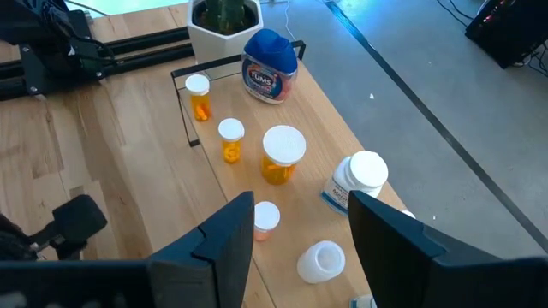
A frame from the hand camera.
What lateral offset separates the large white cap located at (368,165) from the gripper's fingertips? In mm, please. Tell me briefly. 76 millimetres right, more or less.
Tell me the along-axis distance from the gripper's tips to the large white cap located at (368,165). In mm, please. Tell me briefly. About 156 millimetres, forward only.
